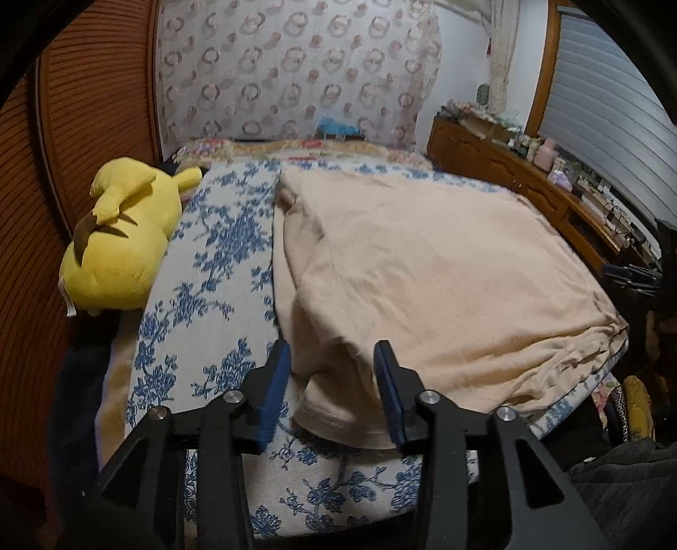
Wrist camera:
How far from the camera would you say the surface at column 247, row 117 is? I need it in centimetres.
roughly 161.1 cm

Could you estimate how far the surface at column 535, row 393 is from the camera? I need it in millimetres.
roughly 138 mm

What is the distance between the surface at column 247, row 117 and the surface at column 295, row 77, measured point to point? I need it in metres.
roughly 0.469 m

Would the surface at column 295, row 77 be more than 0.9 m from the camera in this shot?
yes

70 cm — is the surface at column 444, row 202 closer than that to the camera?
yes

